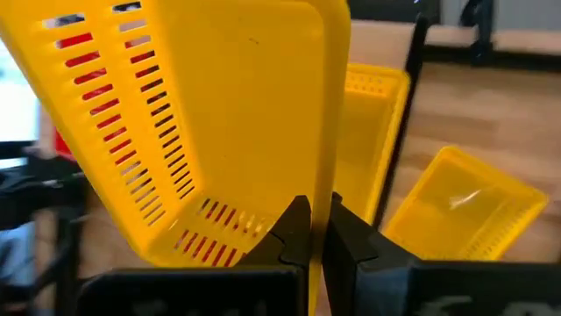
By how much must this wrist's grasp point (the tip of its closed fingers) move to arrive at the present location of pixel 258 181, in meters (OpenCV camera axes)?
(-0.030, -0.003, 0.093)

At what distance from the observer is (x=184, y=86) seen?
187mm

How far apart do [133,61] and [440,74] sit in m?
0.361

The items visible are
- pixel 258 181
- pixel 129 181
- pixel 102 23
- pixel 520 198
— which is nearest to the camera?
pixel 102 23

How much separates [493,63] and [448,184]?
15.9 cm

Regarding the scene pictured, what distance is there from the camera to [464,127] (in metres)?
0.366

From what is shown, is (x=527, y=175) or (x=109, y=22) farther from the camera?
(x=527, y=175)

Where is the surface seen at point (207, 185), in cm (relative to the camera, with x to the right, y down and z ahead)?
(-6.2, 2.1, 22.5)

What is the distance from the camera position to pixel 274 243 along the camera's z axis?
0.222 ft

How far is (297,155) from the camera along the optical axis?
17.9cm

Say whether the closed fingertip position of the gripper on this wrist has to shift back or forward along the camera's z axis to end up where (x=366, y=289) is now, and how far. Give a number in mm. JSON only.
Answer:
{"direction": "back", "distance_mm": 54}

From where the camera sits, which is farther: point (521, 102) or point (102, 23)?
point (521, 102)

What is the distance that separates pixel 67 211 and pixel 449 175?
30.63 inches

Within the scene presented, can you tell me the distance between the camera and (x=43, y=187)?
23.19 inches

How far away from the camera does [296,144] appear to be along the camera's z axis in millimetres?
176

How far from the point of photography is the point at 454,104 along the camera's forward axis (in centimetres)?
36.8

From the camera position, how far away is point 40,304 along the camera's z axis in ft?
2.395

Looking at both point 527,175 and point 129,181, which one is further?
point 527,175

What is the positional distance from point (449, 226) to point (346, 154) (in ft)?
0.709

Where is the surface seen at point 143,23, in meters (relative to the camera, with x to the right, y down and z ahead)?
(-0.084, -0.079, 0.165)

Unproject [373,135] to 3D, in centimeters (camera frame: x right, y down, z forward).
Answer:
(8.1, -2.2, 26.2)

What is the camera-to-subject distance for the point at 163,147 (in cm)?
19.3

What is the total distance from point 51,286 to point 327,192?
3.014ft

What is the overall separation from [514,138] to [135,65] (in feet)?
1.358

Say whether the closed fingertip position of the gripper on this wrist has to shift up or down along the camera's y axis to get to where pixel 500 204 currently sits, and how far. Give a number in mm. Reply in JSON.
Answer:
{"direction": "down", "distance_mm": 38}

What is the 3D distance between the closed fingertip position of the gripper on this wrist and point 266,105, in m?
0.083

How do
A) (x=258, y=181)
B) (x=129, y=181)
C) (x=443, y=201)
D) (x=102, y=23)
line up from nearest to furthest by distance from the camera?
(x=102, y=23) < (x=129, y=181) < (x=258, y=181) < (x=443, y=201)
